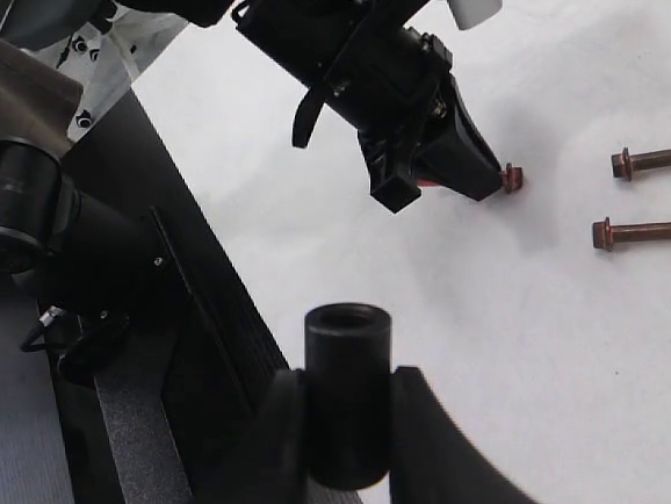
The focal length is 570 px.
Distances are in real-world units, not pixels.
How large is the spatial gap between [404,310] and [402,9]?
19.4cm

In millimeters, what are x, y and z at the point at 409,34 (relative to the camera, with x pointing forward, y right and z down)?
(296, 38, -113)

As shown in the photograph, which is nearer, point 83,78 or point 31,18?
point 31,18

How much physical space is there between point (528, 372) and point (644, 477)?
0.247 ft

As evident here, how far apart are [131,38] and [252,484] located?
2.60 meters

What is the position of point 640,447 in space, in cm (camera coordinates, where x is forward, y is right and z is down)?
(28.9, 15.2, 9.8)

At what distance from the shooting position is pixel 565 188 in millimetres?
363

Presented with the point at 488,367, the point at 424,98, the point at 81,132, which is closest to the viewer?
the point at 424,98

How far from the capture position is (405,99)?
300 mm

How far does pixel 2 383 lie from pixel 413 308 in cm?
46.3

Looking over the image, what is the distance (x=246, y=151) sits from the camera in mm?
547

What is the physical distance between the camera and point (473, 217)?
389mm

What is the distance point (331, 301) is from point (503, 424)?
15.1 cm

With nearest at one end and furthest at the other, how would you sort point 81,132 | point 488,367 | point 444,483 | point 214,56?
point 444,483
point 488,367
point 214,56
point 81,132

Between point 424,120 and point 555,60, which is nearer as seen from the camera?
point 424,120

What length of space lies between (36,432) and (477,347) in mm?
425

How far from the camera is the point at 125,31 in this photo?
7.717 ft

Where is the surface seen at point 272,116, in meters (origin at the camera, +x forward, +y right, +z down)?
(0.547, -0.061, -0.130)

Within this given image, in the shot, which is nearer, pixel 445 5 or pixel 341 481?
pixel 341 481

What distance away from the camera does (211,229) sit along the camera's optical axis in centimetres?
52.9

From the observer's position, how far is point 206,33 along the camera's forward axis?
2.200ft

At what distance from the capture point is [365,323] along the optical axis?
0.11 meters

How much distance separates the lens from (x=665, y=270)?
31.4 cm
